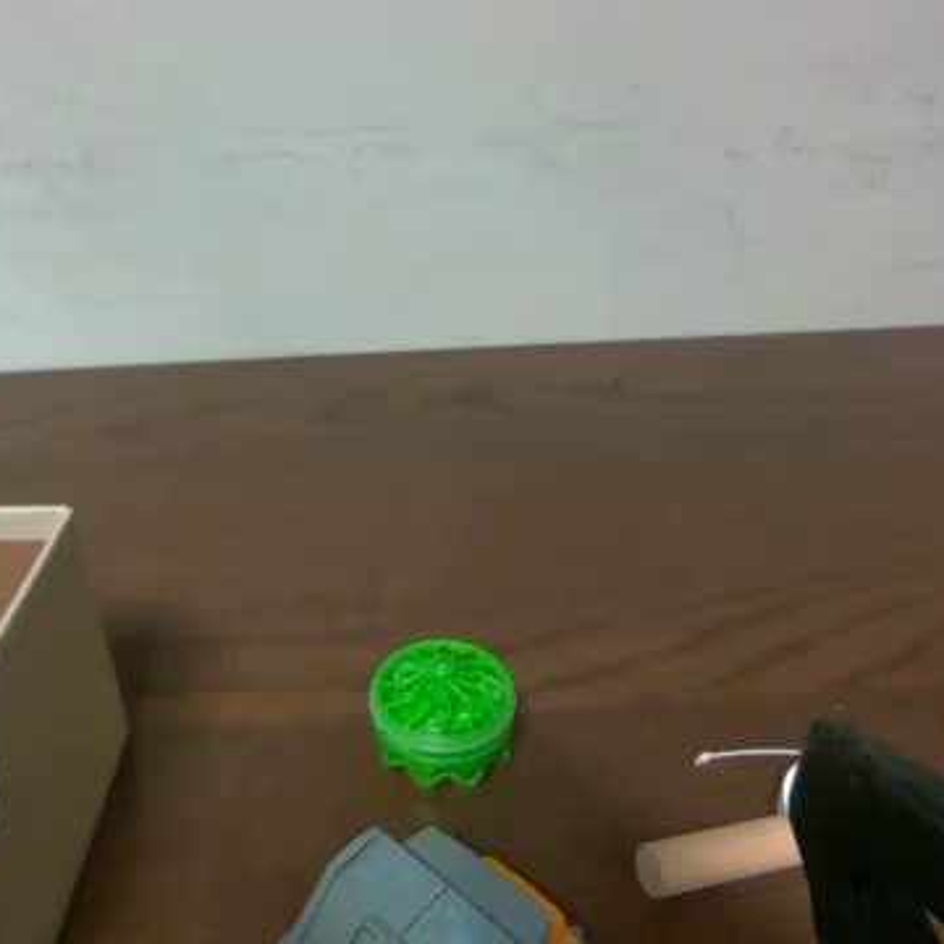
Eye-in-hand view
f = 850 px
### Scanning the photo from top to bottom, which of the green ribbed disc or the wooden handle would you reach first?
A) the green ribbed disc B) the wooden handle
A)

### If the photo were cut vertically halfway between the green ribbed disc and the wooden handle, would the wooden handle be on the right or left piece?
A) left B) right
B)

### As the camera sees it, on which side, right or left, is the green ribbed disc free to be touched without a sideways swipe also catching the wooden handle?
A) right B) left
B)

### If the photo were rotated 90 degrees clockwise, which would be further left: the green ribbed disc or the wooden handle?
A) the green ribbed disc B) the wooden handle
B)

